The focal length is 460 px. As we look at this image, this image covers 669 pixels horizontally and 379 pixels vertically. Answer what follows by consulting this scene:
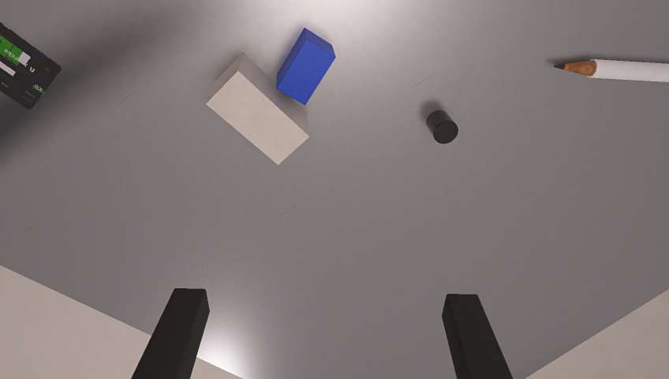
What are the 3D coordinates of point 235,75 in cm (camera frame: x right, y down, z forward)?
(-7.7, -8.9, 35.6)

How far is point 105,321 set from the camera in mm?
1566

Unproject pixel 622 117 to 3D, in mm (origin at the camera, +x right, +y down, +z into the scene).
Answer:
(294, -74, 469)

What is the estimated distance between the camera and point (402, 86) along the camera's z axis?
1.409ft

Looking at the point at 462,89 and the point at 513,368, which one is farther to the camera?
the point at 513,368

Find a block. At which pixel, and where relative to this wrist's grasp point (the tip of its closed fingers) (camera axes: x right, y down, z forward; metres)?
[304, 66], offset (-0.022, -0.135, 0.231)

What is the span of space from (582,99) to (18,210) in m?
0.57

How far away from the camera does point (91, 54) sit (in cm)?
38.9

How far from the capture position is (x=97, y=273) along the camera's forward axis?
0.51m

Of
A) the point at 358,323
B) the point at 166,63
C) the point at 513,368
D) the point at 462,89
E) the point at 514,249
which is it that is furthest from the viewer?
the point at 513,368

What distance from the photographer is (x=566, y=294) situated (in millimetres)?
602

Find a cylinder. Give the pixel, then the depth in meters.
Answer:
(442,126), 0.425 meters

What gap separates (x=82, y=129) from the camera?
1.387 ft

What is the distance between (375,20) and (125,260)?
0.37 metres

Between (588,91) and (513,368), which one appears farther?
(513,368)

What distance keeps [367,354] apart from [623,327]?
66.08 inches

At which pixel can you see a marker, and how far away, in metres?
(619, 69), 0.423 metres

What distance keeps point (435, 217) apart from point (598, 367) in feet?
6.30

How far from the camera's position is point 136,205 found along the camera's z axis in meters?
0.47

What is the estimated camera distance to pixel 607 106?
461mm
